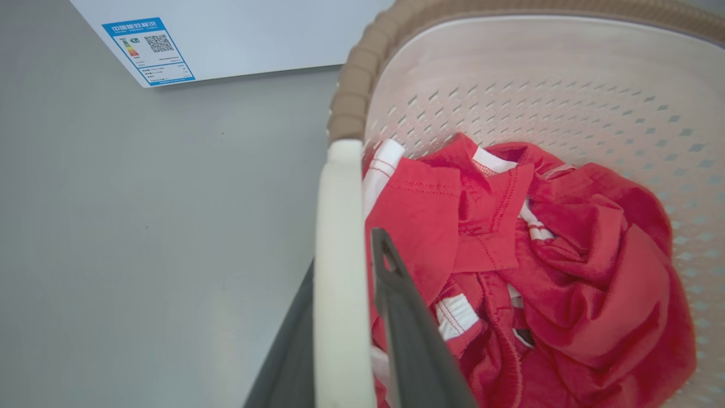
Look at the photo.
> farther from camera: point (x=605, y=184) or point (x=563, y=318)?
point (x=605, y=184)
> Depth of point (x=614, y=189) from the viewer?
19.0 cm
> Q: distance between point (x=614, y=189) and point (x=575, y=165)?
3.3 cm
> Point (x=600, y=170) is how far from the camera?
19.9 cm
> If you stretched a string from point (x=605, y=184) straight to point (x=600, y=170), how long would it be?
1.2 cm
